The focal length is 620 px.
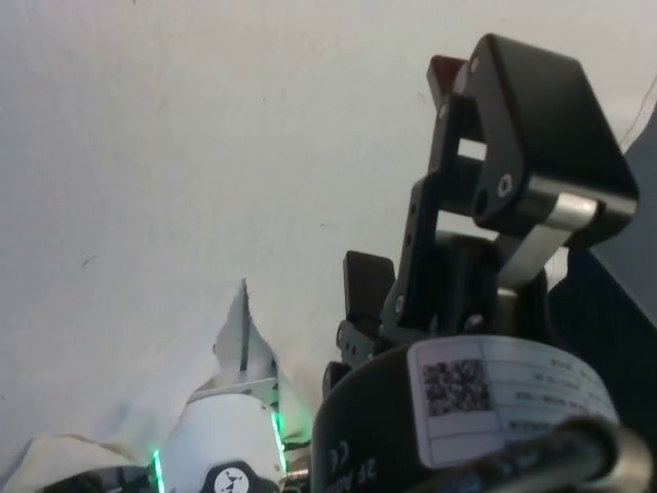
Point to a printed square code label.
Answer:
[492,386]

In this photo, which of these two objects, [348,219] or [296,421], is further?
[296,421]

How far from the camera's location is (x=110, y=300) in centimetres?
61.9

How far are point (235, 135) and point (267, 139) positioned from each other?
0.094 ft

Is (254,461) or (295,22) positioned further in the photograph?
(254,461)

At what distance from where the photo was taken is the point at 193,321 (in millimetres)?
675

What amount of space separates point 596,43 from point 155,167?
41.8cm

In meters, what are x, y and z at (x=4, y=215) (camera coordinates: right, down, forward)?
(-0.268, -0.035, 0.518)

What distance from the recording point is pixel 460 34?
53.5cm

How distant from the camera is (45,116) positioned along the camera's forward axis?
47.2 centimetres

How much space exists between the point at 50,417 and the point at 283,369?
26.8cm

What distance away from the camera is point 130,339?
66.5 centimetres

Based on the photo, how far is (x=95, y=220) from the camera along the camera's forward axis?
0.549 meters

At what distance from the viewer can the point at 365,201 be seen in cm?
63.4

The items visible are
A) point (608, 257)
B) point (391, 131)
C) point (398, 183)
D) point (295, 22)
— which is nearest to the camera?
point (295, 22)

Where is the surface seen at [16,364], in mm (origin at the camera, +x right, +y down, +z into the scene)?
(-318, 108, 640)

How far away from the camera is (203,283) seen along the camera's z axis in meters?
0.642

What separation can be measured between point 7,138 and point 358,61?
28.0 cm
